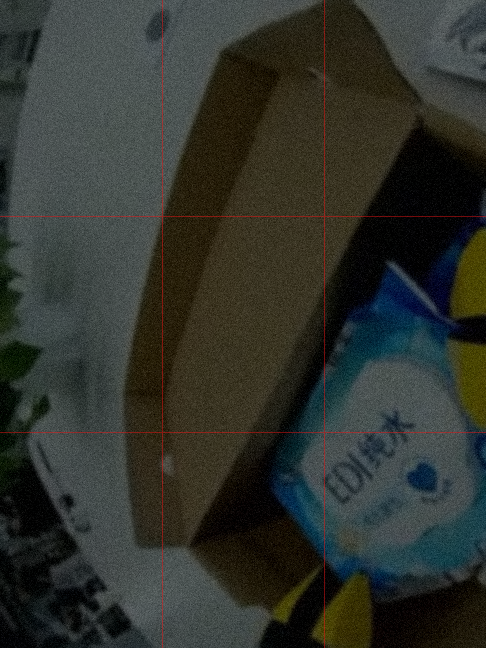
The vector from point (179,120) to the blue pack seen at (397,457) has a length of 299mm.
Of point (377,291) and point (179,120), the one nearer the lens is point (377,291).
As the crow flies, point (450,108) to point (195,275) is 203mm.
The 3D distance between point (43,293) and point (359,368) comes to 688mm.
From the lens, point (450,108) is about 148mm away.
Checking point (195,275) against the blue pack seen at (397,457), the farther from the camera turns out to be point (195,275).
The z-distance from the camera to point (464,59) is 133mm.
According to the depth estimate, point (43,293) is 675mm from the camera.
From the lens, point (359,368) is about 150mm away.
